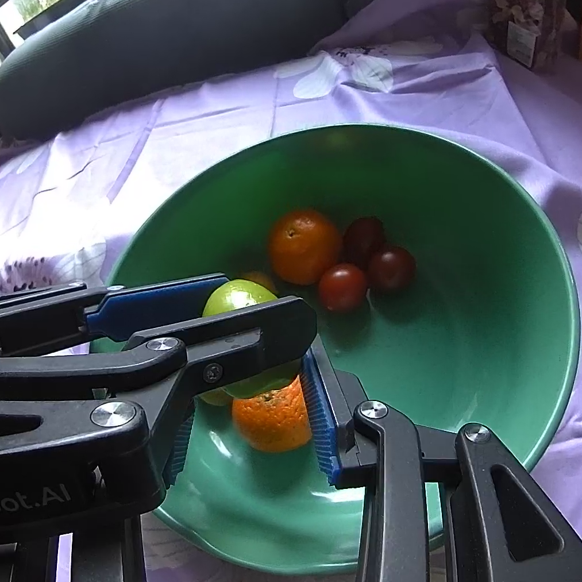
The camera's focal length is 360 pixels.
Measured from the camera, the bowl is 144 mm away.
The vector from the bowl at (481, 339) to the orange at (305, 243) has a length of 107 mm.
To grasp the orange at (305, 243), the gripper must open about 42 mm.
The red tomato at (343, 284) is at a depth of 180 mm.
